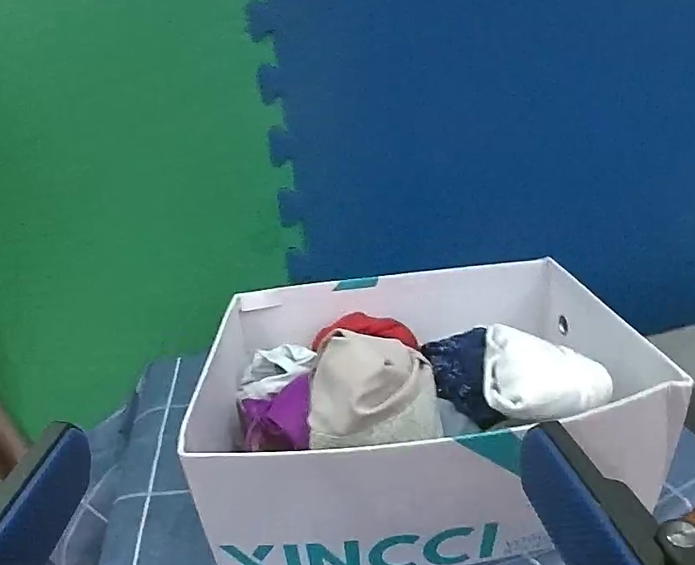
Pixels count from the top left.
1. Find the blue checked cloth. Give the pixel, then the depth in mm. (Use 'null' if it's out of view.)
(175,552), 299 mm
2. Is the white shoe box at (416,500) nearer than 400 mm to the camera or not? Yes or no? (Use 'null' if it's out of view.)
Yes
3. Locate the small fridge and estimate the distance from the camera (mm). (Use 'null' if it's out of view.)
null
